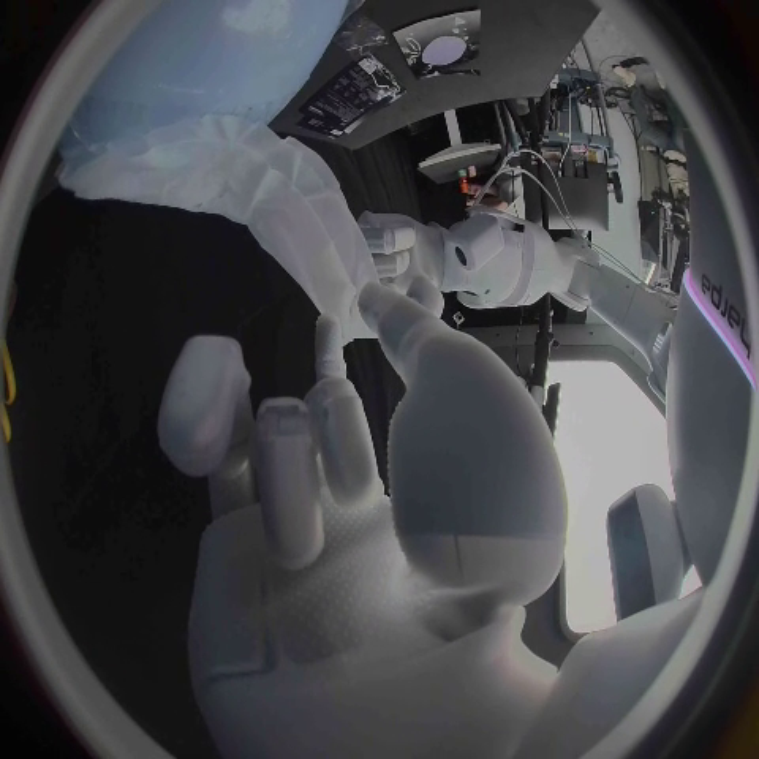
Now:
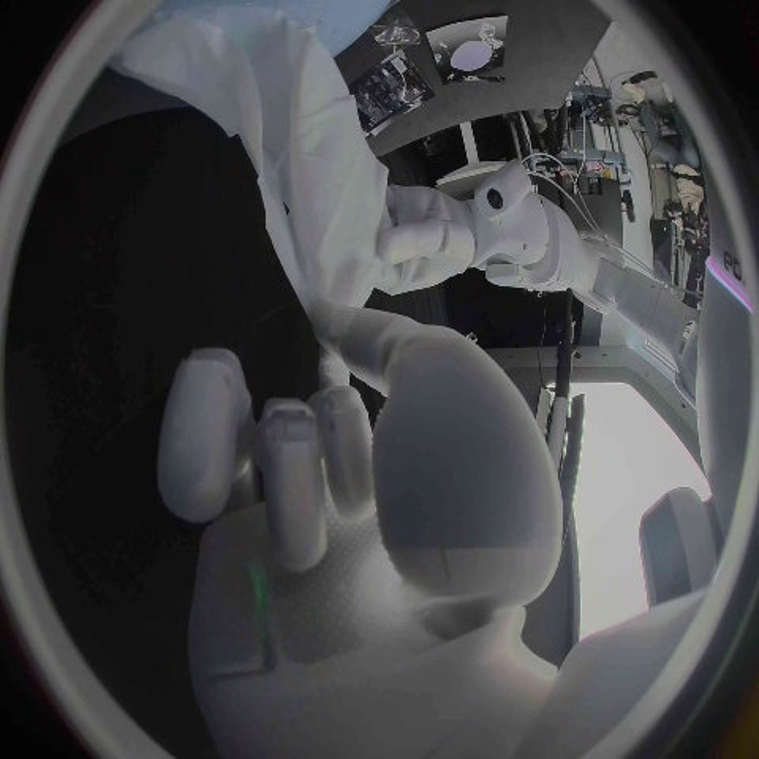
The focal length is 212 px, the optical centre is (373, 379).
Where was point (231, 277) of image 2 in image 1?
[214, 285]
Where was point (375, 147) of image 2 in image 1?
[350, 143]
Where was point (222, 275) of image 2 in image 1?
[204, 285]
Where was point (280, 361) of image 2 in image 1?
[266, 360]
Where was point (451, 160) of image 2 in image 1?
[434, 141]
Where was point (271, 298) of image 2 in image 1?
[253, 300]
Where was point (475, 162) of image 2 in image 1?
[457, 144]
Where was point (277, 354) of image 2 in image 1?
[263, 354]
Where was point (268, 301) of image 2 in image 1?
[251, 303]
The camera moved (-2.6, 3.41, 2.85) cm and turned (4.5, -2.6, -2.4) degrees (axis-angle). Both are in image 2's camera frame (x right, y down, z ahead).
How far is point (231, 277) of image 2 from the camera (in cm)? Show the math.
Same point in image 1: (214, 285)
Lens distortion: too large to triangulate
Estimated depth ≈ 48.5 cm
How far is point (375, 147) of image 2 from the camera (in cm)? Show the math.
Same point in image 1: (350, 143)
Lens distortion: too large to triangulate
Estimated depth ≈ 47.6 cm
